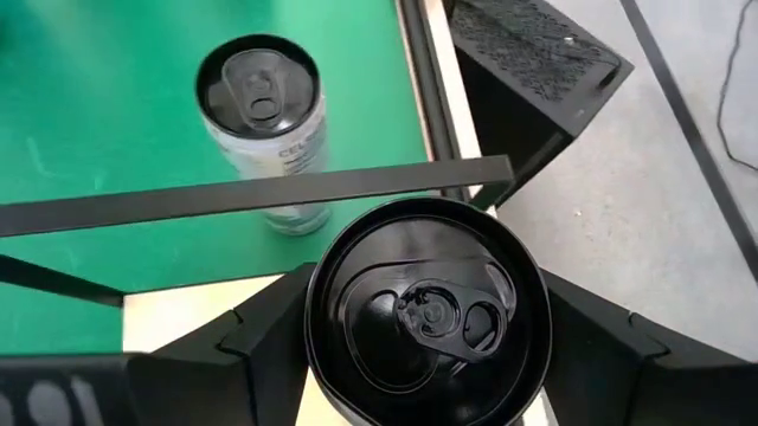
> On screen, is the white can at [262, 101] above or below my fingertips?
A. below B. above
B
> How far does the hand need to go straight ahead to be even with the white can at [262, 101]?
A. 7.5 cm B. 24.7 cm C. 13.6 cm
A
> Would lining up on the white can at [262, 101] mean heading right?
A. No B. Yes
A
